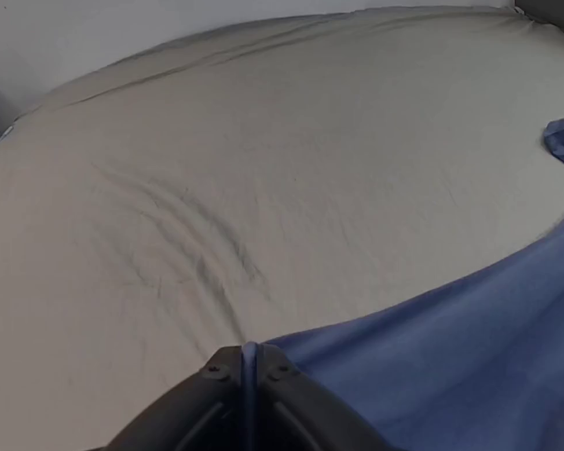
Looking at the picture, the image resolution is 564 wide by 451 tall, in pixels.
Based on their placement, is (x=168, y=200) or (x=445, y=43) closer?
(x=168, y=200)

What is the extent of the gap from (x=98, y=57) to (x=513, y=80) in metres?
1.24

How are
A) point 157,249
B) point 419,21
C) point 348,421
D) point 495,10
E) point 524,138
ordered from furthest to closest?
point 495,10 > point 419,21 > point 524,138 > point 157,249 > point 348,421

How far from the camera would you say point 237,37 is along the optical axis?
0.87m

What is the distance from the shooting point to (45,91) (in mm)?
981

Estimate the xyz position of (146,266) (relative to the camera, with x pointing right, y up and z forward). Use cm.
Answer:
(-13.4, -4.2, 30.8)

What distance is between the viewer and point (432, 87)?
0.50 meters

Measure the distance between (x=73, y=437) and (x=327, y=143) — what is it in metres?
0.42

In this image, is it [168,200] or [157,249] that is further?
[168,200]

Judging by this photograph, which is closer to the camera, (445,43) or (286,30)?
(445,43)

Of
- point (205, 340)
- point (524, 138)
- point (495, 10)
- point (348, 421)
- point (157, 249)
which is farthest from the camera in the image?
point (495, 10)

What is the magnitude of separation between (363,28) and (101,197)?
82.5 centimetres

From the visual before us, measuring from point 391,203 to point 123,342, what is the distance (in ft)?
0.94

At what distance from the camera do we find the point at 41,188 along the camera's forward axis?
45.5cm

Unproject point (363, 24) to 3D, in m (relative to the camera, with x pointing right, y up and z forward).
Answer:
(0.255, 0.585, 0.836)

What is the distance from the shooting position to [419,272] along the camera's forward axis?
0.27m

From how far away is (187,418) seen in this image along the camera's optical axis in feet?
0.23

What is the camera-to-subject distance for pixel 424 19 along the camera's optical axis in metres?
0.85

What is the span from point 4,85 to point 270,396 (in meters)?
1.49

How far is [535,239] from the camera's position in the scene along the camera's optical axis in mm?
266

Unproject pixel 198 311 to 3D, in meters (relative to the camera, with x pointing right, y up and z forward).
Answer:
(-0.069, -0.074, 0.268)

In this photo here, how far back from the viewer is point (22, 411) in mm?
201

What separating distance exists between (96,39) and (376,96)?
1.00m
